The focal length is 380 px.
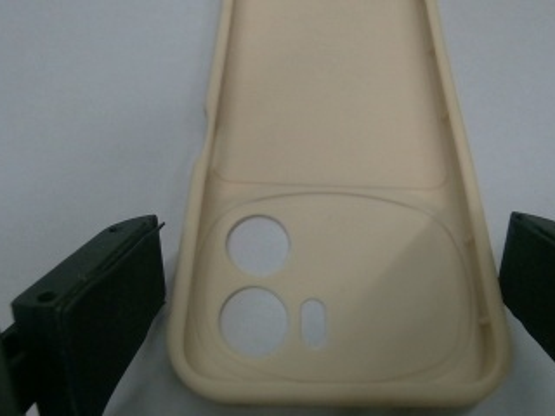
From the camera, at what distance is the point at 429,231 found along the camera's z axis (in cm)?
9.6

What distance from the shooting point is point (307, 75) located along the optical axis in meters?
0.12

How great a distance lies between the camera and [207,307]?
0.09 meters

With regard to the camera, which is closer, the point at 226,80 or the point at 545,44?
the point at 226,80

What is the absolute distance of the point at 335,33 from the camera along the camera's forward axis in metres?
0.13

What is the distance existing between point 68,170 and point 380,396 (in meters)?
0.11

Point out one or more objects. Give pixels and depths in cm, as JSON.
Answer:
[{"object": "beige phone case", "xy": [332, 260], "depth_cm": 9.3}]

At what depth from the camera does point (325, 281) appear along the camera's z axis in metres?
0.09

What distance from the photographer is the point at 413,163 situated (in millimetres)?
105

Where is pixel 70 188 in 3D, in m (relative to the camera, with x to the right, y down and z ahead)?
(-0.061, -0.006, 0.113)

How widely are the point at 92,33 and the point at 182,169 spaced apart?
7.2 centimetres

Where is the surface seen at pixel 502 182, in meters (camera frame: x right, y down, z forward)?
(0.071, -0.008, 0.115)

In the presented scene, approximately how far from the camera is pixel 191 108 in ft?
0.41

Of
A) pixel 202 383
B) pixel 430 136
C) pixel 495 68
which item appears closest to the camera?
pixel 202 383

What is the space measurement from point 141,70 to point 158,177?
0.147 ft

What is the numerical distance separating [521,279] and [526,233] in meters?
0.01

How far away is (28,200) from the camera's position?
0.11 meters

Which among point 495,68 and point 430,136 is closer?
point 430,136
